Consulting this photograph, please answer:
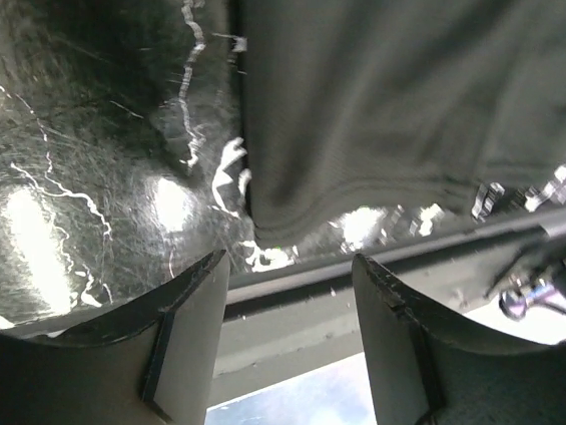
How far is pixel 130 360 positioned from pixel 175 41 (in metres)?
0.086

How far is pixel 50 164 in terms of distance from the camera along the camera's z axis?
122 mm

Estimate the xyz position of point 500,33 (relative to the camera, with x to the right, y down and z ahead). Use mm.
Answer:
(89, -73, 155)

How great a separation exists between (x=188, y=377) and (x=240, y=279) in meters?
0.109

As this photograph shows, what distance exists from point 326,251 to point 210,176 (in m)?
0.094

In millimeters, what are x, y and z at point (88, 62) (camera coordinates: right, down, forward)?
(-53, -40, 106)

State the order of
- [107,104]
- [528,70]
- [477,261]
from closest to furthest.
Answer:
[107,104], [528,70], [477,261]

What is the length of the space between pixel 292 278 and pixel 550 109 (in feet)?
0.565

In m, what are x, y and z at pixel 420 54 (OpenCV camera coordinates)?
(0.053, -0.060, 0.147)

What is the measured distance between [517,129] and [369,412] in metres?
0.487

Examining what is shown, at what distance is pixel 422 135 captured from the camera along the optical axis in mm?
182

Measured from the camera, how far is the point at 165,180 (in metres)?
0.144

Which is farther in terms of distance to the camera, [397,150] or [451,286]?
[451,286]

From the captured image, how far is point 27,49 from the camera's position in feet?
0.324

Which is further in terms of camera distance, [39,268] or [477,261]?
[477,261]

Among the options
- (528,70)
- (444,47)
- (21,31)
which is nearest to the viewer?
(21,31)

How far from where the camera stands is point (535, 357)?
41mm

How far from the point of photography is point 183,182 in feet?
0.484

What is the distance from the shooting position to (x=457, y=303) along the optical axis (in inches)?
14.54

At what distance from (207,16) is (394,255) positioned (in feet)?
0.648

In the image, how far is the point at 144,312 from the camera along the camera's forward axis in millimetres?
88

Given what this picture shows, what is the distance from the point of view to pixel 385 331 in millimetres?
99

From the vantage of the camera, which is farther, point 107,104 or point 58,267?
point 58,267
